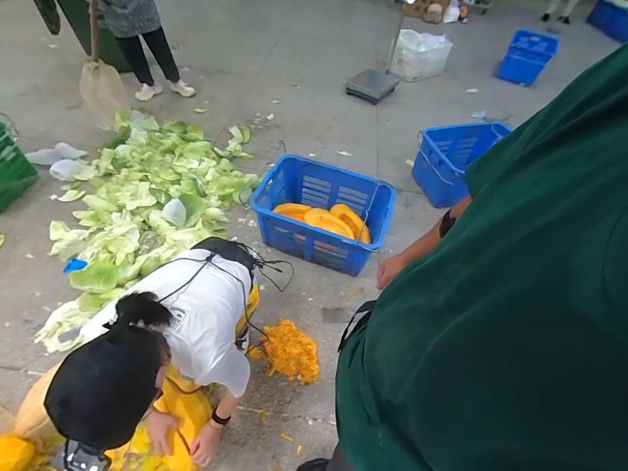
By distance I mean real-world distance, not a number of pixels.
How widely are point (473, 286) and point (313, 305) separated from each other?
1.257m

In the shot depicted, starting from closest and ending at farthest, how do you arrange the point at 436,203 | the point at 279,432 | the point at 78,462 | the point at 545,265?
the point at 545,265 < the point at 78,462 < the point at 279,432 < the point at 436,203

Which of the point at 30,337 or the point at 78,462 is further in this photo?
the point at 30,337

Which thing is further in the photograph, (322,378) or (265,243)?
(265,243)

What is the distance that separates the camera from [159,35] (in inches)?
84.35

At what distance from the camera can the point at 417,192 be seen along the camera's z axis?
2.014 meters

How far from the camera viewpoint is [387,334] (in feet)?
1.188

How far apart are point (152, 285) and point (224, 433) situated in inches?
29.18

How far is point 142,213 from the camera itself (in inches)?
63.90

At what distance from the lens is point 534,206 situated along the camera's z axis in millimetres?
219

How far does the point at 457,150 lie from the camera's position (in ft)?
6.682

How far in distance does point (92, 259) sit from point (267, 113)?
1.823 m

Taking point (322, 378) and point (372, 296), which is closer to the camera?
point (322, 378)

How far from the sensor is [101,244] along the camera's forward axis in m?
1.530

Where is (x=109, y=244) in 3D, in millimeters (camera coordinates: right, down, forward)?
(-1131, 48, 1543)

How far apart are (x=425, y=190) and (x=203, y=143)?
1.611 metres

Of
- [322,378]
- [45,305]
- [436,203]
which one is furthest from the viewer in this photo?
[436,203]

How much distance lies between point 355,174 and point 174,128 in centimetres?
145.6

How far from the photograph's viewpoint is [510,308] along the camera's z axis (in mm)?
213

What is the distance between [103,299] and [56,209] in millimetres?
776

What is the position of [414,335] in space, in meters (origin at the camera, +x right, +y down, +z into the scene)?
(0.115, 0.115, 0.322)

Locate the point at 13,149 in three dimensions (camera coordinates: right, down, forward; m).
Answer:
(-1.821, -0.522, 1.694)

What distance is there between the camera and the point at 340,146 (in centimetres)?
220.4
